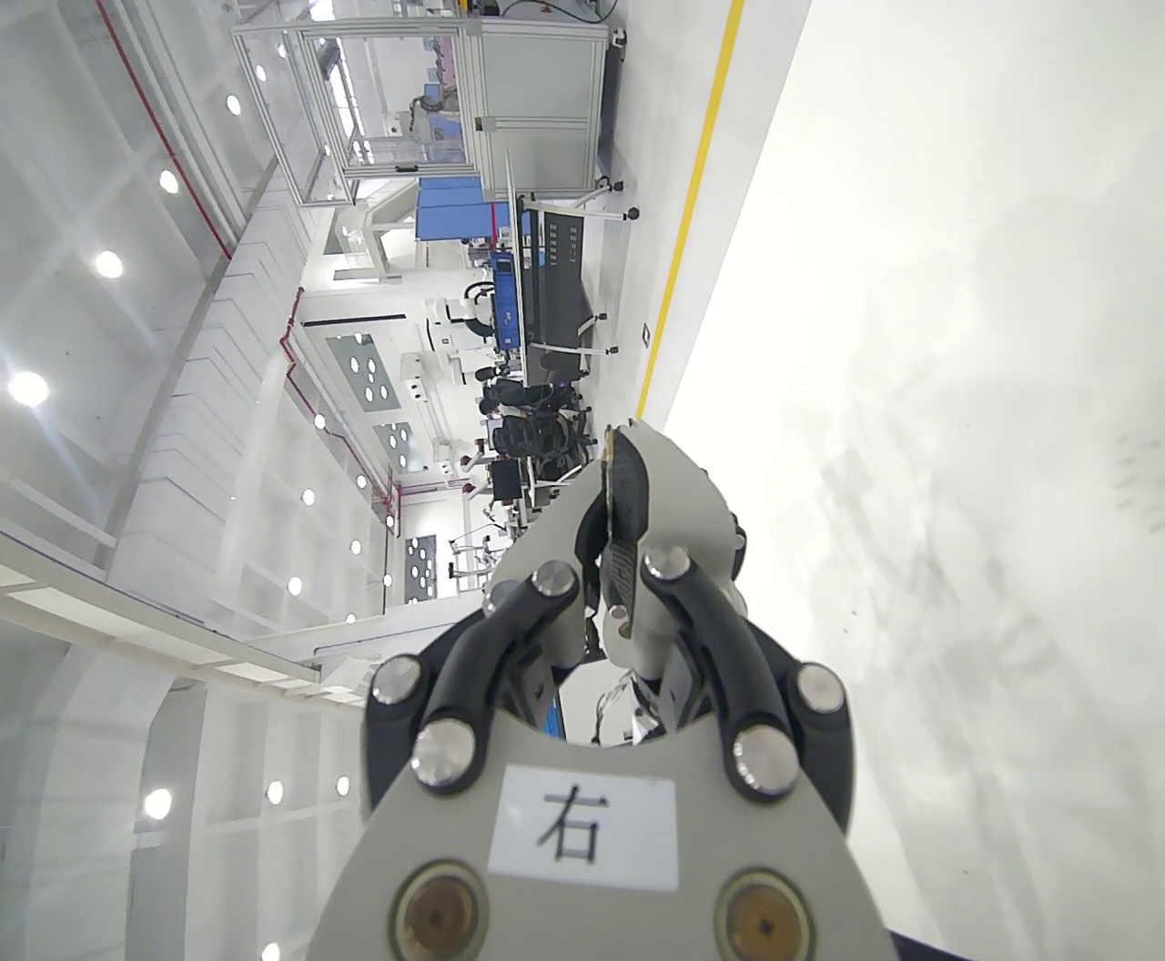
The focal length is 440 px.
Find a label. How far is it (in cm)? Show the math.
Position in the image: (564, 825)
Endpoints: (496, 819), (676, 837)
Span in the image = sqrt((676 - 496)**2 + (837 - 819)**2) = 181 px
Actual span ~ 2.2 cm
Depth = focal length * actual span / span in the image = 440 * 2.2 / 181 = 5.3 cm
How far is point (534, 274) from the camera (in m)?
2.774
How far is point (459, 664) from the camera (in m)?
0.071
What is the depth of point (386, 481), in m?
6.318
